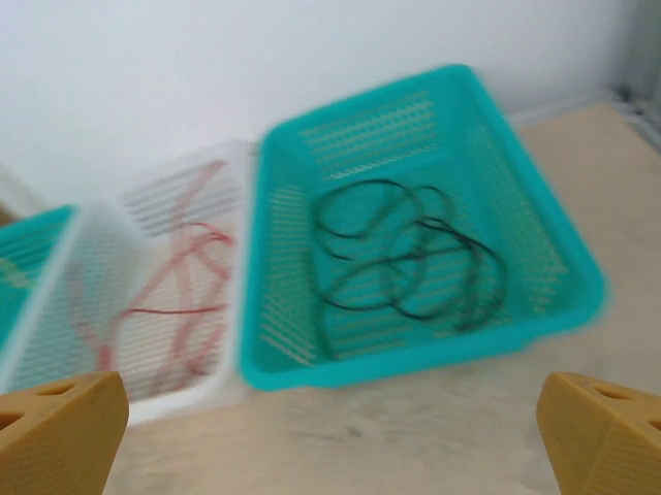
Q1. Does pixel (x=354, y=320) appear closer to the camera than the white basket at pixel (x=176, y=397) in this picture? Answer in JSON.
A1. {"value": false}

Q2. How long would a straight line from pixel (x=186, y=41) to the white basket at pixel (x=176, y=397) be? I need it in centimetres. Answer in JSON.
A2. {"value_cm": 42.1}

Q3. What's the spatial distance between pixel (x=535, y=439) and pixel (x=564, y=450)? I need it in centimetres. Answer in JSON.
A3. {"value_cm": 26.8}

Q4. is the camera less than 130 centimeters away from pixel (x=164, y=290)
Answer in JSON.
A4. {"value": true}

Q5. So is pixel (x=633, y=140) further from the camera than 60 centimeters, would you say? Answer in JSON.
A5. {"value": false}

Q6. Which one is closer up, pixel (x=535, y=439) or pixel (x=186, y=41)? Answer in JSON.
A6. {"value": "pixel (x=535, y=439)"}

Q7. From the camera, how far is pixel (x=553, y=65)? I need it in centimetres. Answer in JSON.
A7. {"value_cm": 55.4}

